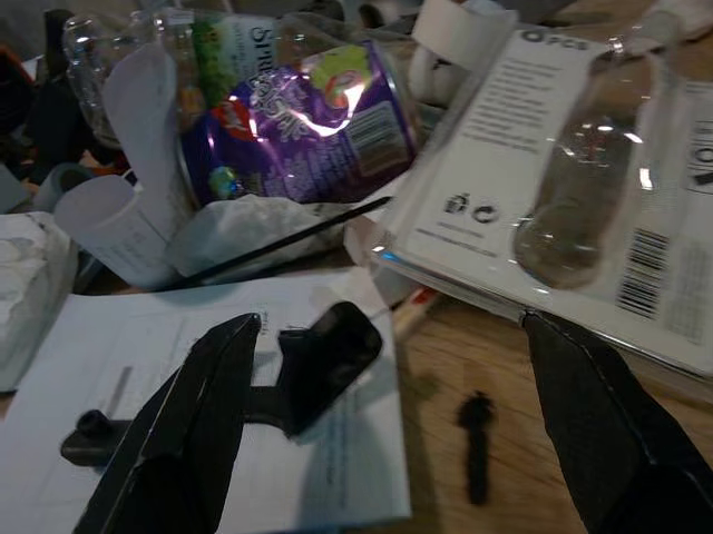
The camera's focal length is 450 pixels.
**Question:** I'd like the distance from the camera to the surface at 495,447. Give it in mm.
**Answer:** 113

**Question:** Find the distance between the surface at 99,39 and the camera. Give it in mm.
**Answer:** 218

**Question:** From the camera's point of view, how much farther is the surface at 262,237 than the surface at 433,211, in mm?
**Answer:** 29

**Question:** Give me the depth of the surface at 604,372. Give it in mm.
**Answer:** 77

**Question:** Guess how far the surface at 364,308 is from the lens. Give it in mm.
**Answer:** 155

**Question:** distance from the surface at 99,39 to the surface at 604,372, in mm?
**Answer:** 253

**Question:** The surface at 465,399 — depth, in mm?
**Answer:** 125

